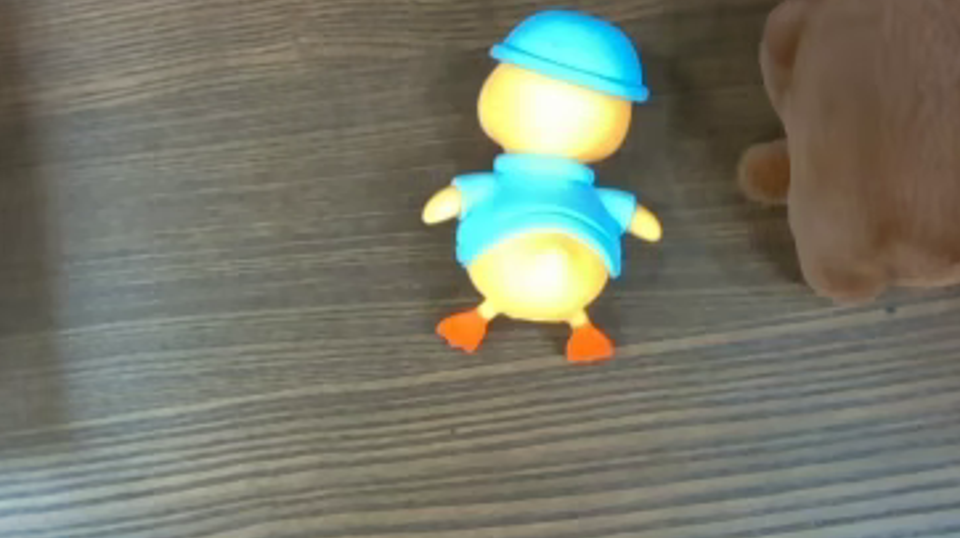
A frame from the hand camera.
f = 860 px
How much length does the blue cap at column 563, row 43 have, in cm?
close to 4.3 cm

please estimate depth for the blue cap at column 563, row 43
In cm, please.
I'd say 27.3 cm.

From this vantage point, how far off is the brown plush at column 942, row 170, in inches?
The brown plush at column 942, row 170 sits about 9.4 in away.

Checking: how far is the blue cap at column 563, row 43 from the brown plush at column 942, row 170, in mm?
Just about 115 mm.

